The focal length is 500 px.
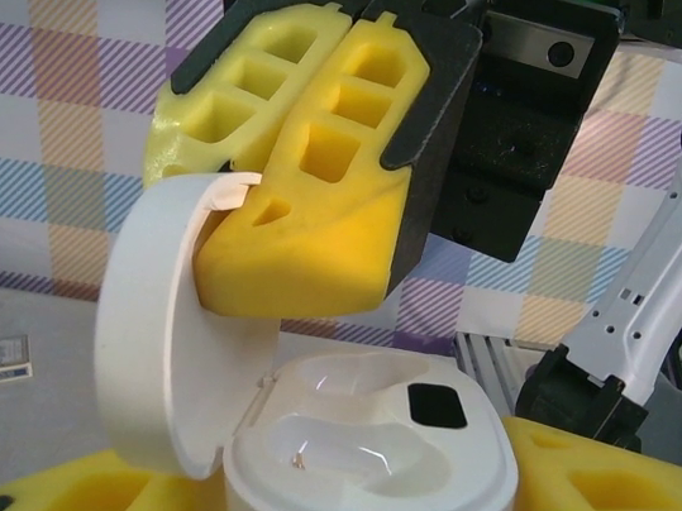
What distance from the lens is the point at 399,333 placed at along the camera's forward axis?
2.448 feet

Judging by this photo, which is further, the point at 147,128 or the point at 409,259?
the point at 147,128

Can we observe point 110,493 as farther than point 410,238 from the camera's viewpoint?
No

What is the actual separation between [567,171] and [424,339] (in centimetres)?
31.1

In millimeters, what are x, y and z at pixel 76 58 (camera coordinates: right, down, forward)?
(-344, -256, 650)

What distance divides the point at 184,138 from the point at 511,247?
0.097 metres

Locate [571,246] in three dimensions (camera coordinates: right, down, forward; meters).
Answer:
(0.319, -0.013, 0.678)

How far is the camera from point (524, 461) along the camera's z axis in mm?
70

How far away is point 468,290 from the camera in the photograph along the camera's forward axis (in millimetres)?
714

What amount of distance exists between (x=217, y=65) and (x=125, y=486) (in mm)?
74

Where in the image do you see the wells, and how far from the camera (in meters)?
(361, 439), 0.067 meters

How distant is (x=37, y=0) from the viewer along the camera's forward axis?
0.628 m

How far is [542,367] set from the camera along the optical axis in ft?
1.289

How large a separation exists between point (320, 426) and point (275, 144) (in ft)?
0.153

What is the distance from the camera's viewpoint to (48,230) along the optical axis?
74.0 cm

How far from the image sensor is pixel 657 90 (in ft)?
1.969

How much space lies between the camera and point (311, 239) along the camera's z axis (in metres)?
0.074

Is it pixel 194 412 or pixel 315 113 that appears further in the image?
pixel 315 113
